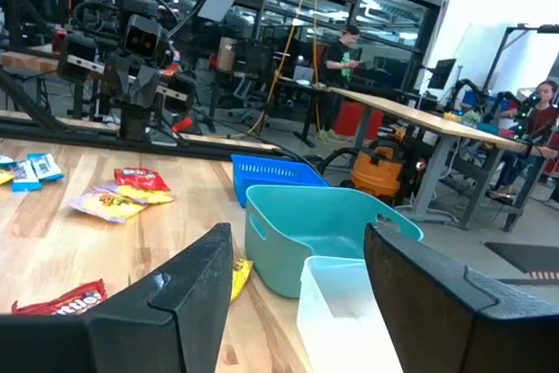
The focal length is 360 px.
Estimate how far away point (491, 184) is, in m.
3.30
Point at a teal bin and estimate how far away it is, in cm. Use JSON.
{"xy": [306, 221], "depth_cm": 50.7}
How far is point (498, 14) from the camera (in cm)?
379.6
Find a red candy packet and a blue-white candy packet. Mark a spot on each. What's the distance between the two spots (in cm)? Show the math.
Red candy packet: at (139, 177), depth ≈ 56.1 cm
Blue-white candy packet: at (47, 171), depth ≈ 51.3 cm
Offset in the image plane ≈ 11.7 cm
Depth offset = 56.1 - 51.3 = 4.8 cm
Total distance = sqrt(offset in the image plane^2 + depth offset^2) = sqrt(11.7^2 + 4.8^2) = 12.6 cm
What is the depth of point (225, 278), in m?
0.09
